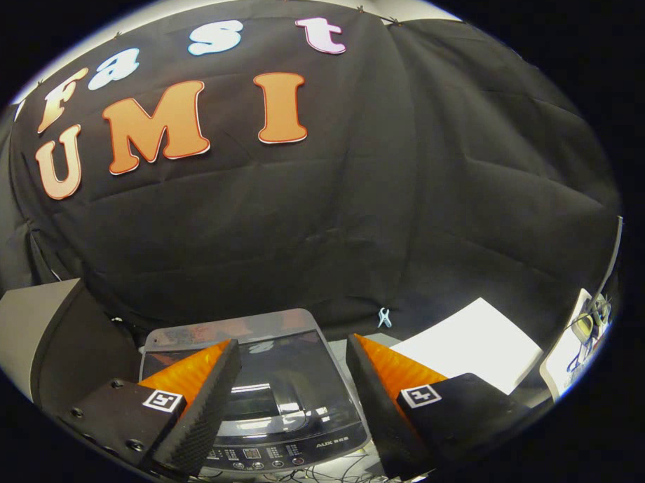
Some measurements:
Query: Of point 481,274 and point 112,174, which has the smaller depth?
Result: point 112,174
Query: Quick check: how far is point 475,310 from point 481,274, in cm? Number only.
Result: 52.7
Query: How far does point 206,181 lie from the point of view of this shot, in cm? Number only.
Result: 70.9
Query: What's the front-to-back distance from point 475,310 to point 200,299, relative to the camera, in cm? Number only.
Result: 37.6
Query: What's the distance to point 320,157 from the camera position, in cm? Number only.
Result: 85.5
Query: Find the depth of point 389,296. In cm, please. Number only.
Result: 131.2
